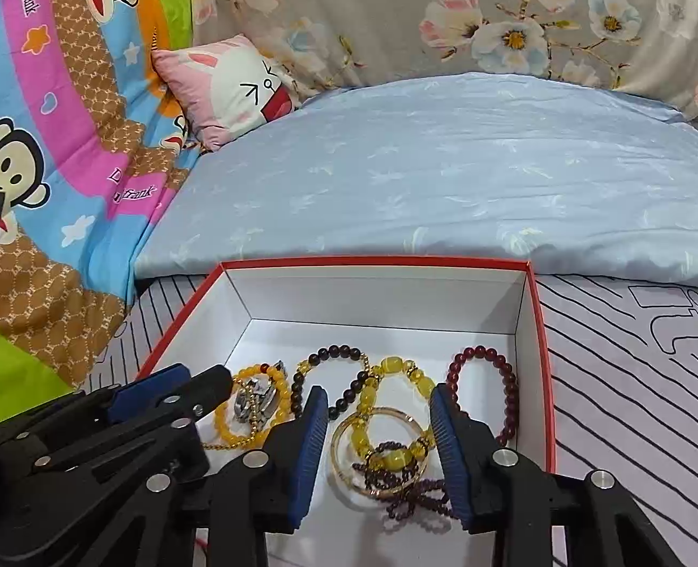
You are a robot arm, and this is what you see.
<question>Please tell me the depth of the spot at pixel (284, 557) as seen from the camera. Measure in centimetres. Answer in a sentence.</question>
<answer>Measured from the camera, the spot at pixel (284, 557) is 13.4 cm away.</answer>
<question>Looking at this photo, is the spot at pixel (277, 363) farther from the camera than the spot at pixel (519, 316)? Return a boolean.</question>
<answer>True</answer>
<question>Tell me how far into the scene the spot at pixel (601, 109) sits, measured from the camera. Measure in centimetres. Answer in a sentence.</question>
<answer>The distance from the camera to the spot at pixel (601, 109) is 56.2 cm.</answer>
<question>Distance from camera: which is greater, the spot at pixel (223, 154) or the spot at pixel (251, 393)? Answer in a sentence.</question>
<answer>Of the spot at pixel (223, 154) and the spot at pixel (251, 393), the one with the larger depth is the spot at pixel (223, 154).</answer>
<question>how far away is the spot at pixel (176, 153) from the camera in this shot
Measure in centimetres. Answer in a sentence.</question>
<answer>In camera coordinates, the spot at pixel (176, 153) has a depth of 59.1 cm.</answer>
<question>How distant is the spot at pixel (519, 316) from the spot at pixel (176, 153)? Measure in centimetres. Answer in a sentence.</question>
<answer>The spot at pixel (519, 316) lies at a distance from the spot at pixel (176, 153) of about 68.1 cm.</answer>
<question>How much distance lies between the spot at pixel (277, 363) and the spot at pixel (223, 154), point to point? Measure in centimetres. Answer in a sentence.</question>
<answer>The segment joining the spot at pixel (277, 363) and the spot at pixel (223, 154) has a length of 60.3 cm.</answer>
